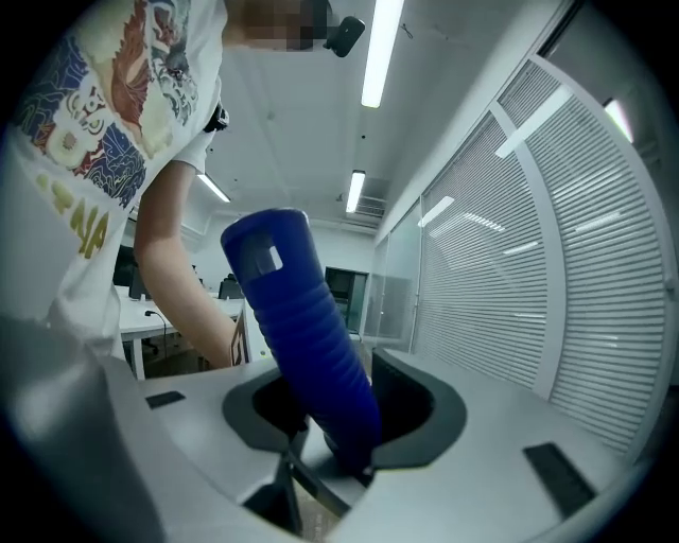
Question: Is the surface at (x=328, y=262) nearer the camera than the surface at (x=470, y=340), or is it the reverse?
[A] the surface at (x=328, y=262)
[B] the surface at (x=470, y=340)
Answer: B

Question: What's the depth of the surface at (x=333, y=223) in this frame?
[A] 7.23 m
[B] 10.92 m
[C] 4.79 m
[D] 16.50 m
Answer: C

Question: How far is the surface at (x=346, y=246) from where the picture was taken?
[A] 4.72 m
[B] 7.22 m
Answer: A

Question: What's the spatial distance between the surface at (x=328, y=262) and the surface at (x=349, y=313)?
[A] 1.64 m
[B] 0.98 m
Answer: A

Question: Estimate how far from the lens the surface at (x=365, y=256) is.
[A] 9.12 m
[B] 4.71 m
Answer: B

